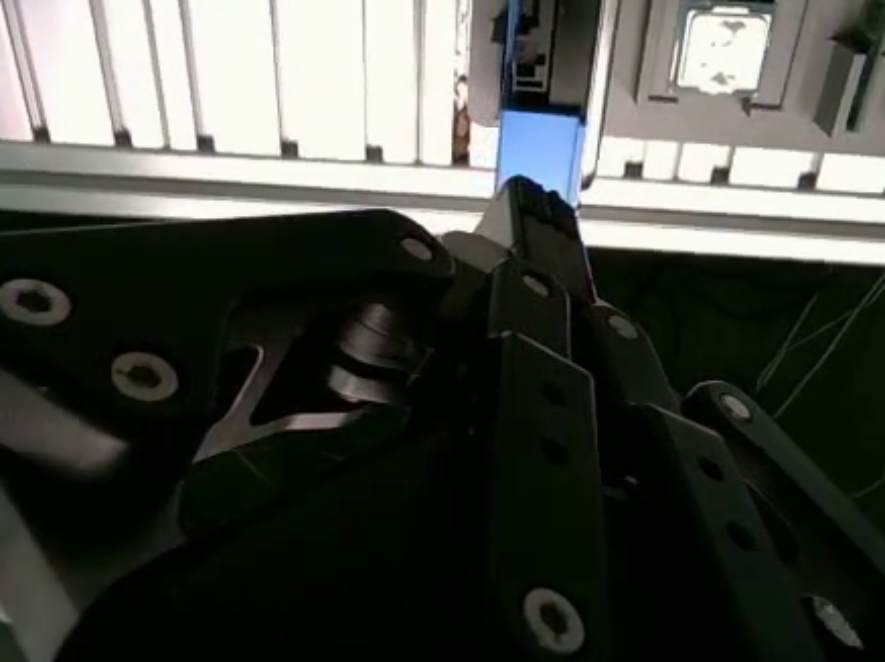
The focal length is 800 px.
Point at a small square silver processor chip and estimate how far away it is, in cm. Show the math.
Location: (721, 37)
Edges: (718, 94), (726, 2)
Apparent size = √((726 − 718)² + (94 − 2)²) = 92 px
True size ≈ 3.6 cm
Distance from the camera = focal length × true size ÷ apparent size = 800 × 3.6 ÷ 92 = 31.3 cm
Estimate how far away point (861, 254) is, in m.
0.38
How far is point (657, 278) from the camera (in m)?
1.33
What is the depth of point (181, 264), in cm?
8.9
